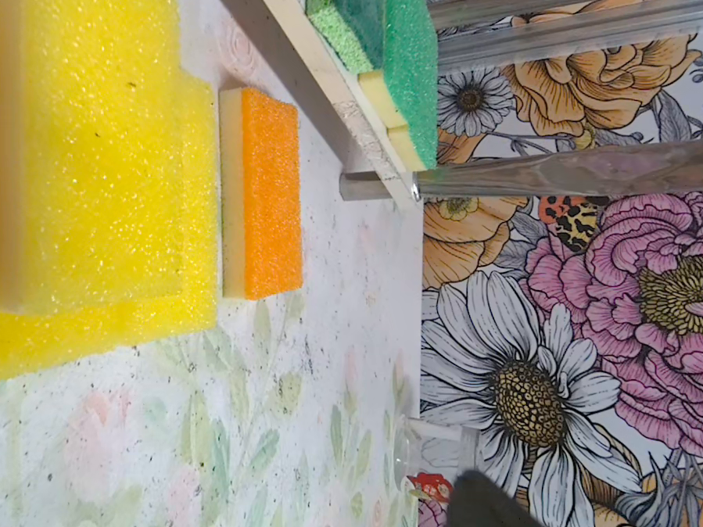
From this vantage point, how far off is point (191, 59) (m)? Roughly 0.270 m
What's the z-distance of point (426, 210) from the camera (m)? Roughly 0.935 m
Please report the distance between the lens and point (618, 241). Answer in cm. Roughly 86.0 cm
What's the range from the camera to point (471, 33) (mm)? Roughly 942 mm
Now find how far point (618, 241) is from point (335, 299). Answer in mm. Roughly 524 mm
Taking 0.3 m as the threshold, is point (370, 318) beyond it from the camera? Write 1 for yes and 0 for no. 1
